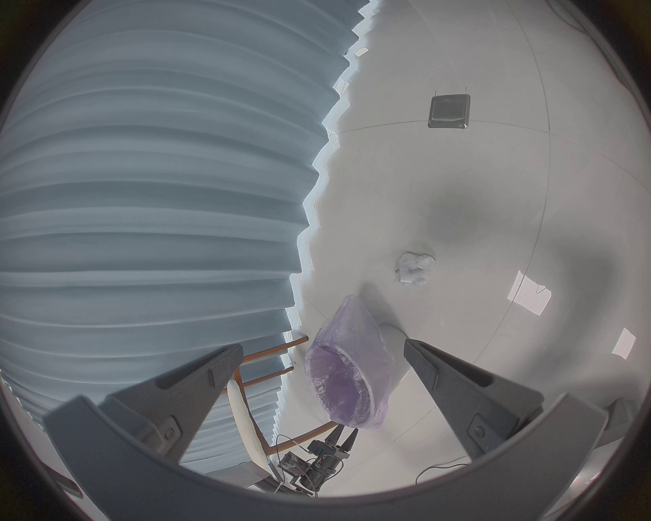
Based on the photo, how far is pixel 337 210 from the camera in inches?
26.57

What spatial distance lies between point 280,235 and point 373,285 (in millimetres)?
473

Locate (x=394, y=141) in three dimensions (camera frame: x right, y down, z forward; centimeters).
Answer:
(21.4, -36.4, 45.4)

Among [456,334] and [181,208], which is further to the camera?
[181,208]

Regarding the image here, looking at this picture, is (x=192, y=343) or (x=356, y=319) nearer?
(x=356, y=319)

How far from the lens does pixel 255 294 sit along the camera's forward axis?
0.79m

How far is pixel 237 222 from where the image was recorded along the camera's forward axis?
2.002 ft

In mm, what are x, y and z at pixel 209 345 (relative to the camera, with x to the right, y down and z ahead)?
(-531, 387, 670)

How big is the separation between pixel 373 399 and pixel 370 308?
31.9 cm

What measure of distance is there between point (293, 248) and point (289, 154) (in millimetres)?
425

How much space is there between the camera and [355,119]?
0.55 metres

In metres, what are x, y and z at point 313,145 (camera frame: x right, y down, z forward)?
(-0.046, -0.478, 0.647)

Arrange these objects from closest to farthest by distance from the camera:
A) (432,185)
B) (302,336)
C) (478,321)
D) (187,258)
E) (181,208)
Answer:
(478,321) → (432,185) → (181,208) → (187,258) → (302,336)

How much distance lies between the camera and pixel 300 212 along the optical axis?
0.78m

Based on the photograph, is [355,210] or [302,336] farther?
[302,336]

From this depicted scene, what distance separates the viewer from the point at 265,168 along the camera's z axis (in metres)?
0.57

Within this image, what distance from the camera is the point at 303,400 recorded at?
0.94 m

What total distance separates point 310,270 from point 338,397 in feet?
1.83

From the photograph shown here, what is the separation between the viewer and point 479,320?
312 millimetres

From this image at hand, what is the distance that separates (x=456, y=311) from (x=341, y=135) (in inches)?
28.72

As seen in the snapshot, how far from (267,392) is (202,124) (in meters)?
1.56

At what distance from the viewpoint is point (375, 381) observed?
0.29 meters

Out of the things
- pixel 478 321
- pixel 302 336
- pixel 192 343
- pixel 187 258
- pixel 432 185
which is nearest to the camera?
pixel 478 321
